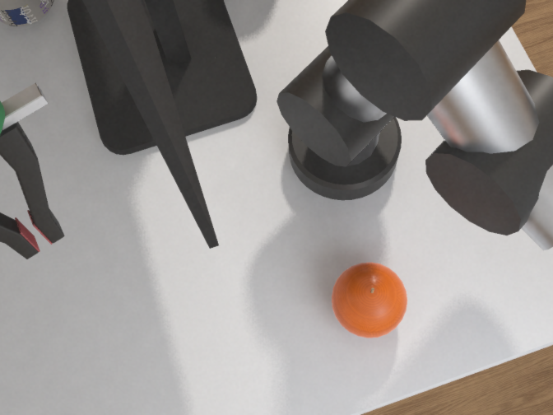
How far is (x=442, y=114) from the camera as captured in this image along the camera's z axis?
438 mm

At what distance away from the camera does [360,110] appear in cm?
50.9

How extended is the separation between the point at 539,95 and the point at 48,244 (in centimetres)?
46.9

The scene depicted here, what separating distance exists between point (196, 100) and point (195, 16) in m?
0.105

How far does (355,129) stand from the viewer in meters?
0.536

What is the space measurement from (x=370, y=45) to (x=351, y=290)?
0.803 feet

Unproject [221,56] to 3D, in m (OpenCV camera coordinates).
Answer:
(-0.059, -0.162, 0.716)

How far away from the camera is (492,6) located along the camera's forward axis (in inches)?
15.27

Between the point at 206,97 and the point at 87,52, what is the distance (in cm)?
14.6

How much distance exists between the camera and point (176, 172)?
39.1 centimetres

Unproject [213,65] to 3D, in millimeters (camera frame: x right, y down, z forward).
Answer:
(-67, -152, 713)

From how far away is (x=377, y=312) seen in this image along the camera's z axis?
0.564 meters

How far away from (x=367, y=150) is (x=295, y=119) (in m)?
0.084

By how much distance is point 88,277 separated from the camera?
25.56 inches

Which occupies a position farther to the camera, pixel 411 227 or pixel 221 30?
pixel 221 30

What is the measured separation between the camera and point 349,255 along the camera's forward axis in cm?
64.3

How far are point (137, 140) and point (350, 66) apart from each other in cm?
32.0

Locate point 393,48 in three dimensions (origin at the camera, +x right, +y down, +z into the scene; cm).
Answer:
(6.6, -8.9, 37.6)

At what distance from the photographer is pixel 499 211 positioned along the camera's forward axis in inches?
18.81
